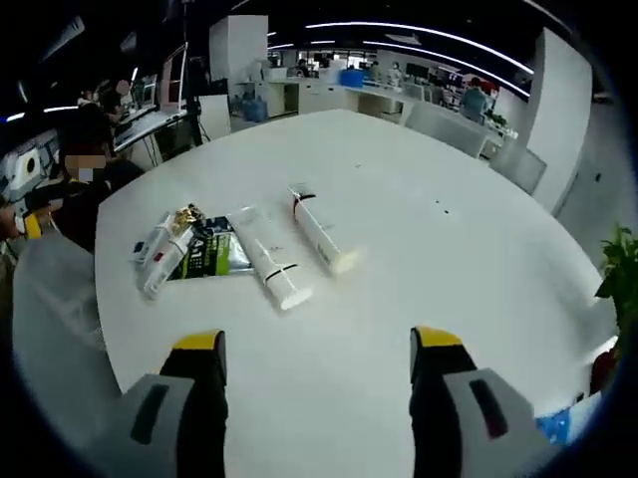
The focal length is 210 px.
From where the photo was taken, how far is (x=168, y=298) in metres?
0.22

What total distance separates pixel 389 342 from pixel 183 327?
0.23m

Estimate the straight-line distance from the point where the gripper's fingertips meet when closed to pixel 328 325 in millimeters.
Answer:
93

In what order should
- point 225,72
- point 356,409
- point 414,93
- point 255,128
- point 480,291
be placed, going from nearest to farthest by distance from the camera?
1. point 356,409
2. point 480,291
3. point 255,128
4. point 414,93
5. point 225,72

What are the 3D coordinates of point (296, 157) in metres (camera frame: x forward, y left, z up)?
(0.488, 0.050, 0.198)

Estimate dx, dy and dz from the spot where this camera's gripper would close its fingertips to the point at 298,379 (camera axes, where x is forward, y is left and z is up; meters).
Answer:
(0.041, 0.029, -0.082)

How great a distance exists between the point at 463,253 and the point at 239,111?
161.07 inches

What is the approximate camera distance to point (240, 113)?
10.393 feet

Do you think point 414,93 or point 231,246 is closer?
point 231,246

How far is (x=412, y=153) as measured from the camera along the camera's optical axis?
1.864 feet

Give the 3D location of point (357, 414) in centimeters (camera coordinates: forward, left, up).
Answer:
(14.3, -3.8, -16.7)

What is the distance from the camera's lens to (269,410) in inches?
5.65

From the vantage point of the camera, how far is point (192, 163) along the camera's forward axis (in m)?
0.48

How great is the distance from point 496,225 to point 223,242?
1.815 feet

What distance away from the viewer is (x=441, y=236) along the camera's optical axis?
31.5cm

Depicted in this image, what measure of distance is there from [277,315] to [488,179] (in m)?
0.77

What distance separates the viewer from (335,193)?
38.1cm

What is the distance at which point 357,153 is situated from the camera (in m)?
0.52

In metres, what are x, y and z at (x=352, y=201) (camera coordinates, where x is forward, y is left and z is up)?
(0.366, -0.063, 0.065)

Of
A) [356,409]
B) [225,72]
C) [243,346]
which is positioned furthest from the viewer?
[225,72]

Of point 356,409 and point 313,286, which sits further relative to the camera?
point 313,286

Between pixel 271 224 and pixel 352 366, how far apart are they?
0.22 m

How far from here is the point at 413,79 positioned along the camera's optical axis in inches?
135.77

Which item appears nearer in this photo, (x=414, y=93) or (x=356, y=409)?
(x=356, y=409)

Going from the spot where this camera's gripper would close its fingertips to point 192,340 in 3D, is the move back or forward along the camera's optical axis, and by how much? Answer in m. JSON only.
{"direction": "back", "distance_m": 0.045}

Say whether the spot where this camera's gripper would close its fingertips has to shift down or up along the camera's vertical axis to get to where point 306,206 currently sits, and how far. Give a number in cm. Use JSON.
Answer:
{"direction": "up", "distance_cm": 10.0}

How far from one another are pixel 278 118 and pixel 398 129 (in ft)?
10.22
